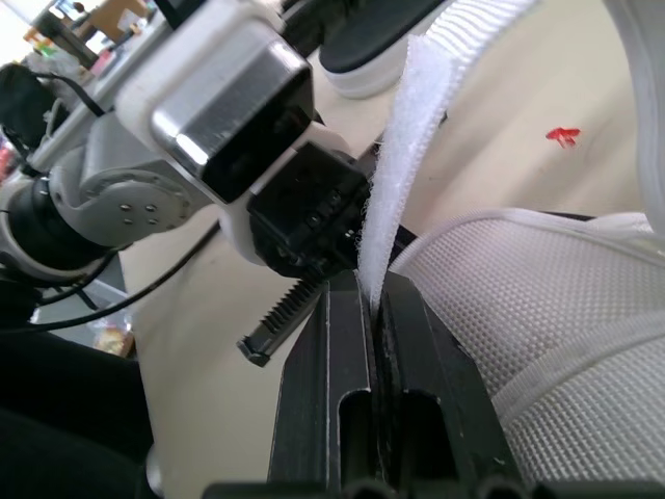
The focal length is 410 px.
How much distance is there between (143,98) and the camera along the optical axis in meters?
0.099

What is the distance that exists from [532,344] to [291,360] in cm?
5.2

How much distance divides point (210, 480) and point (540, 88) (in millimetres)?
250

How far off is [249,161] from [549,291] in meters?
0.087

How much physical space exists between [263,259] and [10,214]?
16.2 cm

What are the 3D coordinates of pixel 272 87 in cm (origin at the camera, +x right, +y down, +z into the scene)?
(-1.5, -4.0, 9.9)

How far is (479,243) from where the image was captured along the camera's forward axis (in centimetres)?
11.4

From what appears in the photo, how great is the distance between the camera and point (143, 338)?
0.287 m

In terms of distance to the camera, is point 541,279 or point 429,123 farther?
point 541,279

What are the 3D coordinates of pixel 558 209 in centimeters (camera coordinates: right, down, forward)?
(9.1, -1.7, 16.3)

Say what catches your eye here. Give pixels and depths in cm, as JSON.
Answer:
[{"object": "white strap", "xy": [400, 178], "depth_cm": 7.0}]

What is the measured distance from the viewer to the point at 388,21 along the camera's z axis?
0.886ft

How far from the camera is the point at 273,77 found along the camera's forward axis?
99 mm

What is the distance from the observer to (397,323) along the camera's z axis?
2.96 inches

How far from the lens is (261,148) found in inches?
4.68

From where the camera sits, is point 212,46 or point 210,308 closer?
point 212,46

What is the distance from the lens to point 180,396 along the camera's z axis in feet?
0.769

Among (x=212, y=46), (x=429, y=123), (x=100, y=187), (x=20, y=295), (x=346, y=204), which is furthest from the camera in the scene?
(x=20, y=295)
